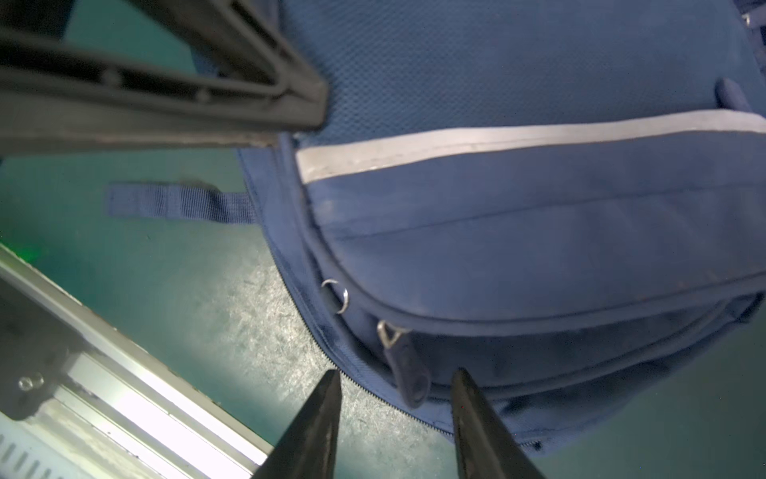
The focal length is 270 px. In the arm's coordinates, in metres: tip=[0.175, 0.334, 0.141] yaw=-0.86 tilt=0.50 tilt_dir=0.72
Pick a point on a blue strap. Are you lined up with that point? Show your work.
Blue strap: pixel (134, 200)
Going straight down, the gripper lands at: (390, 302)
Gap right in the picture ≈ -0.210 m
Gap up in the picture ≈ 0.079 m
Picture right, in the arm's axes = (cos(yaw), sin(yaw)) = (cos(-0.86), sin(-0.86)) = (0.652, -0.758)
Picture up, in the arm's axes = (-sin(yaw), cos(yaw)) = (0.758, 0.652)
Move = gap right × picture right + gap up × picture up = -0.210 × (0.652, -0.758) + 0.079 × (0.758, 0.652) = (-0.077, 0.211) m
Goal = tip + move = (0.175, 0.334) + (-0.077, 0.211) = (0.098, 0.545) m
Distance to move = √((-0.077)² + 0.211²) = 0.225 m
Lined up (within 0.02 m)? 0.225 ≥ 0.02, so no
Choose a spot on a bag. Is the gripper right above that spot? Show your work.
Bag: pixel (512, 220)
Going straight down, the gripper lands at: (390, 302)
Gap right in the picture ≈ 0.044 m
Gap up in the picture ≈ 0.054 m
Picture right, in the arm's axes = (cos(yaw), sin(yaw)) = (cos(-0.86), sin(-0.86)) = (0.652, -0.758)
Picture up, in the arm's axes = (-sin(yaw), cos(yaw)) = (0.758, 0.652)
Move = gap right × picture right + gap up × picture up = 0.044 × (0.652, -0.758) + 0.054 × (0.758, 0.652) = (0.070, 0.002) m
Goal = tip + move = (0.175, 0.334) + (0.070, 0.002) = (0.245, 0.336) m
Distance to move = √(0.070² + 0.002²) = 0.070 m
Lined up (within 0.02 m)? 0.070 ≥ 0.02, so no
